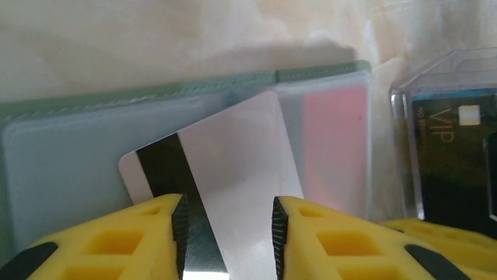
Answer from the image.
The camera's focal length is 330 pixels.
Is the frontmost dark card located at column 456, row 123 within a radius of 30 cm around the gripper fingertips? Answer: yes
